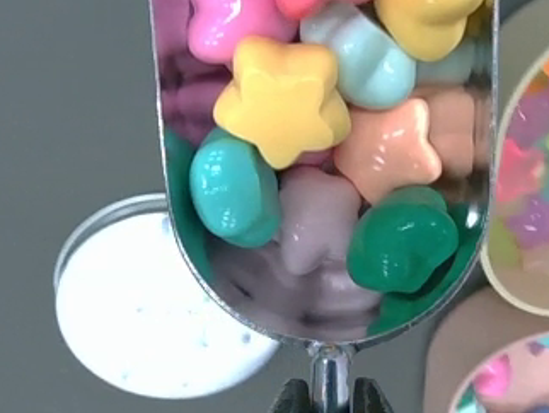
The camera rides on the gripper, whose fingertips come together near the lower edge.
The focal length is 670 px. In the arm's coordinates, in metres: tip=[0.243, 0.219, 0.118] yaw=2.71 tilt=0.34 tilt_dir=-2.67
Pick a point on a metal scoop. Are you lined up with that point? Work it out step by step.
Metal scoop: at (321, 299)
Going straight down, the gripper lands at: (275, 189)
Error right in the picture ≈ -0.004 m
Error up in the picture ≈ 0.030 m, ignoring height (the point only appears below the landing spot because of the viewpoint)
Picture right, in the arm's axes = (cos(yaw), sin(yaw)) = (cos(2.71), sin(2.71)) = (-0.908, 0.418)
Picture up, in the arm's axes = (-sin(yaw), cos(yaw)) = (-0.418, -0.908)
Move = error right × picture right + error up × picture up = -0.004 × (-0.908, 0.418) + 0.030 × (-0.418, -0.908) = (-0.009, -0.029) m
Target = tip + move = (0.243, 0.219) + (-0.009, -0.029) = (0.234, 0.190) m
Distance to move = √((-0.009)² + (-0.029)²) = 0.030 m
Lined up (within 0.02 m)? 0.030 ≥ 0.02, so no
